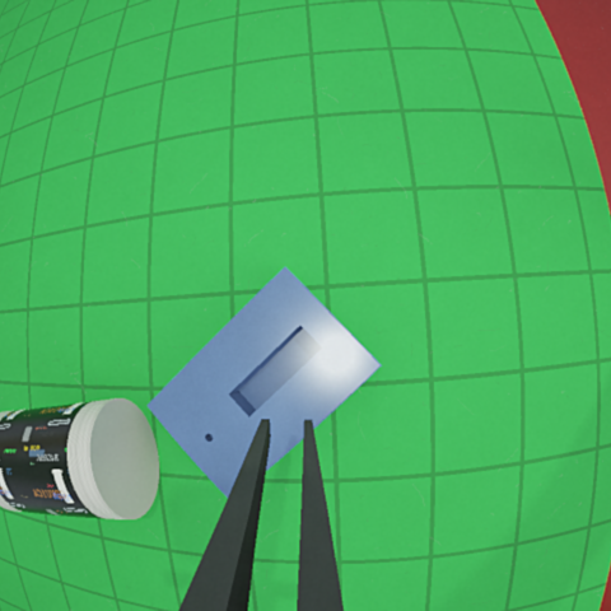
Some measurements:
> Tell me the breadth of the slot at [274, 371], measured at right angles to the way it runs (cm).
Approx. 1.6 cm.
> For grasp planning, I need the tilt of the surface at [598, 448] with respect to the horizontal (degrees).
Approx. 0°.
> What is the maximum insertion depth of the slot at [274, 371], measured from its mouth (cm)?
Approx. 1.8 cm.
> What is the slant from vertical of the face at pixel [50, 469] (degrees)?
Approx. 85°.
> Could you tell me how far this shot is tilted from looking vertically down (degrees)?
Approx. 9°.
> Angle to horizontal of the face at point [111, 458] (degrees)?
Approx. 90°.
